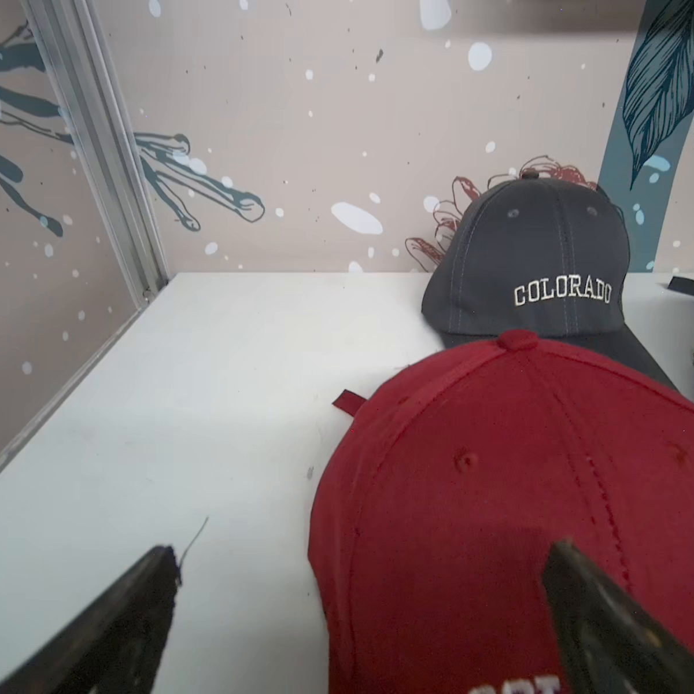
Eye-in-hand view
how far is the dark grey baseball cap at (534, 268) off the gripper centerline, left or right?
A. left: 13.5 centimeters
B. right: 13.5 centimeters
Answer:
B.
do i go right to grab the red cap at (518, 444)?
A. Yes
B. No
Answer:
A.
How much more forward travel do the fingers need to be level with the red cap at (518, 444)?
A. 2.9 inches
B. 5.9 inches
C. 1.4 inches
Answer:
C.
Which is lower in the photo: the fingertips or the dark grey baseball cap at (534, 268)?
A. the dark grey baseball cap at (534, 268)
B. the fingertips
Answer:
B.
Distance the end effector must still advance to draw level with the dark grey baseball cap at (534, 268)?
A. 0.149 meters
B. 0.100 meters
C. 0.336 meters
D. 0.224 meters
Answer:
D.
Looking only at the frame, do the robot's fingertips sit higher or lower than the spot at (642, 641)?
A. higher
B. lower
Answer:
A.
